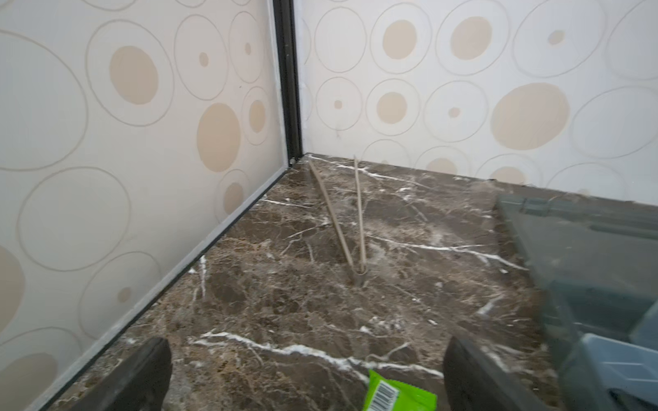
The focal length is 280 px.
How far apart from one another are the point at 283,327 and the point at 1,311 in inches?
9.91

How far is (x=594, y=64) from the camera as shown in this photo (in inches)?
17.14

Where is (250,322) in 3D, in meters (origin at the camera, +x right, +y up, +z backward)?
(-0.083, -0.115, -0.288)

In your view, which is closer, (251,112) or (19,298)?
(19,298)

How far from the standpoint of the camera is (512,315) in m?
0.302

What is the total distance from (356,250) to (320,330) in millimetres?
120

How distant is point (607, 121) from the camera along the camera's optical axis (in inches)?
18.23

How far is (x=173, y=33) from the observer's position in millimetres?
330

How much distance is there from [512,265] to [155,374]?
386mm

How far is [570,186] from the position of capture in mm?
520

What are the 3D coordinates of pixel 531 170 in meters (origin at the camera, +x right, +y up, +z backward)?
(0.361, 0.059, -0.531)

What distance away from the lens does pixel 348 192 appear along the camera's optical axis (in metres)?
0.492

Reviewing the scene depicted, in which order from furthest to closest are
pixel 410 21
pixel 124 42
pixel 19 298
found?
pixel 410 21, pixel 124 42, pixel 19 298

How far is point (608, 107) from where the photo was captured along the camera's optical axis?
1.489 ft

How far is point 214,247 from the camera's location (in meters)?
0.377

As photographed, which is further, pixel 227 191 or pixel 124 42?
pixel 227 191

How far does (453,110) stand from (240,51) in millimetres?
394

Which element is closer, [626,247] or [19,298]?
[19,298]

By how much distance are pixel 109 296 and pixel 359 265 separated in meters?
0.305

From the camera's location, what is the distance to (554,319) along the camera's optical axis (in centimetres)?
25.8

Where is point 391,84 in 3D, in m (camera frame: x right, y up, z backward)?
(0.117, 0.218, -0.539)

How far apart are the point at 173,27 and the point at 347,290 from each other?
37.2 cm

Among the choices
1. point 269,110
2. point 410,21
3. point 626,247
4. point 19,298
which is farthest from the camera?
point 269,110
